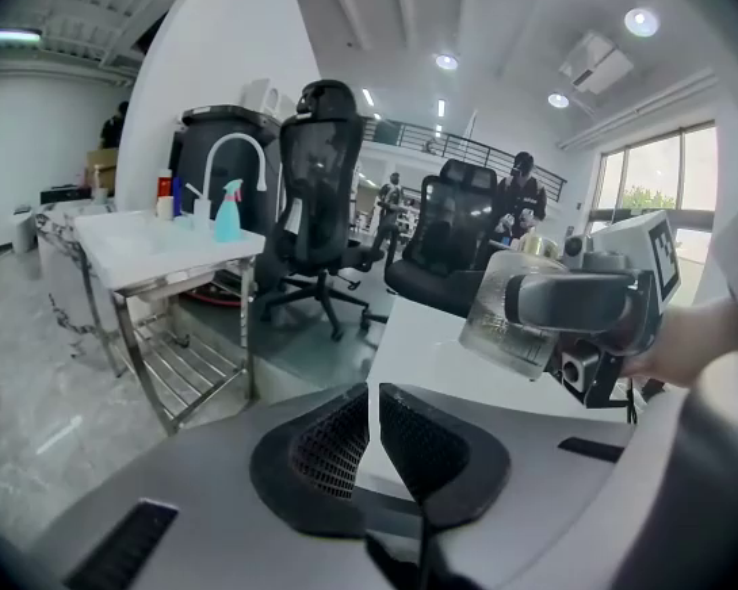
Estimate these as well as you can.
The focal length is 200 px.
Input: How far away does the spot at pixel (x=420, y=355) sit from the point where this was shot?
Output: 327 mm or so.
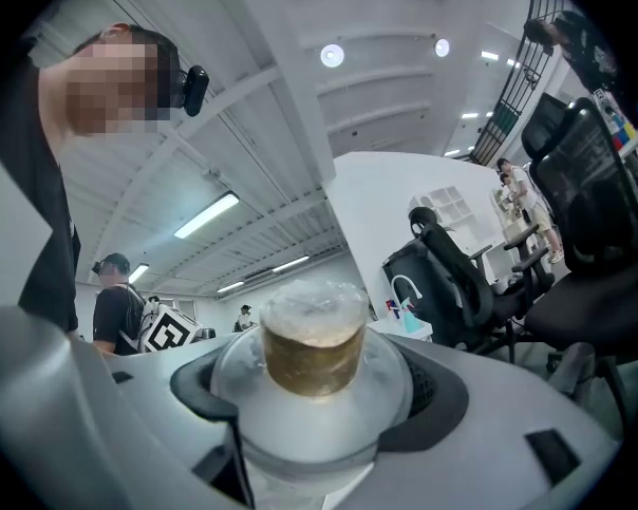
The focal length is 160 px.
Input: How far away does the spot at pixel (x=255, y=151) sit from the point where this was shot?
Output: 1647 mm or so.
